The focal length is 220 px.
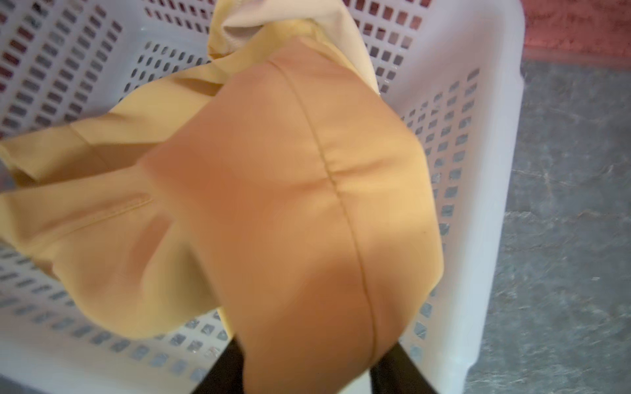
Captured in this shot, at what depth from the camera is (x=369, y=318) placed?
0.064 m

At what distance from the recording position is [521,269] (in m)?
0.211

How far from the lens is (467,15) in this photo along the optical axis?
14.1 cm

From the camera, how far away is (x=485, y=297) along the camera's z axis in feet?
0.344

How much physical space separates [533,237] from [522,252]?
1.9 centimetres

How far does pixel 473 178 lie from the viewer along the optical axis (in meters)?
0.114

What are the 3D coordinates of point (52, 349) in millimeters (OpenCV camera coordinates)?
(-116, 64, 98)

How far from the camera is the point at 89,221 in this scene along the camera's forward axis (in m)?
0.132

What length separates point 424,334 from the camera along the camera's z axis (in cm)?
11.3

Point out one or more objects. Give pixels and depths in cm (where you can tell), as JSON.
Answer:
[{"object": "white basket", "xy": [491, 170], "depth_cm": 11.4}, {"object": "mustard yellow skirt", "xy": [273, 190]}]

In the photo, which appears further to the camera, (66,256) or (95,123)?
(95,123)

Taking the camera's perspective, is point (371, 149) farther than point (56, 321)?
No

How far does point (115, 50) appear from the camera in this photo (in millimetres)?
216

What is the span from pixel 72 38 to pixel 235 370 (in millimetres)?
281

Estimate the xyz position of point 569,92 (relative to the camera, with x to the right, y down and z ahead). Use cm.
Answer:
(27.8, -10.4, 24.0)

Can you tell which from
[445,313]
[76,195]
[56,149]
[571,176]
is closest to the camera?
[445,313]

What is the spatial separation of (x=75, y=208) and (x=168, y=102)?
9.7cm

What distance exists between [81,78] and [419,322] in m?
0.322
